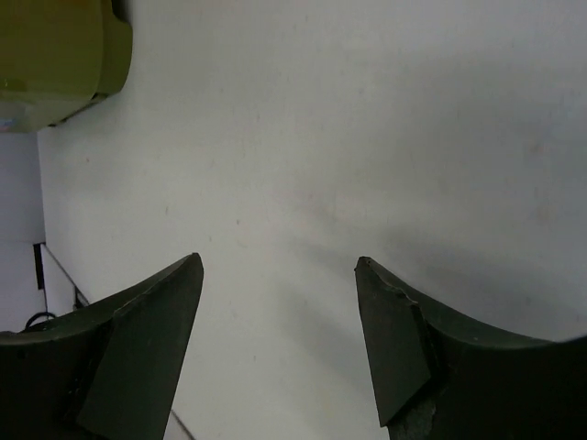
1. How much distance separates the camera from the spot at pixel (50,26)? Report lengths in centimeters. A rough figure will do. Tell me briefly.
27 centimeters from the camera.
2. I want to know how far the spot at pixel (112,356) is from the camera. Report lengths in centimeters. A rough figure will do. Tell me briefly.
Approximately 8 centimeters.
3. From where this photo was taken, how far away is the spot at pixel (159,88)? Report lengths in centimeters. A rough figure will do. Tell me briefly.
It's roughly 29 centimeters from the lens.
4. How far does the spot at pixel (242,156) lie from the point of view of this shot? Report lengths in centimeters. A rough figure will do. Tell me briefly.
Roughly 23 centimeters.
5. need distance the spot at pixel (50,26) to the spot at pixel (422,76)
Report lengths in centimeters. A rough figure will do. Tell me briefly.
Close to 28 centimeters.
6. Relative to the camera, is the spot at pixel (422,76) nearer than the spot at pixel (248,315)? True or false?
True
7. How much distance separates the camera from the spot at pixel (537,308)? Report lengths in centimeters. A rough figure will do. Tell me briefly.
The spot at pixel (537,308) sits about 12 centimeters away.
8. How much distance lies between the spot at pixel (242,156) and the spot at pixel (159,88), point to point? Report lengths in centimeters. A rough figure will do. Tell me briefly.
That's roughly 12 centimeters.
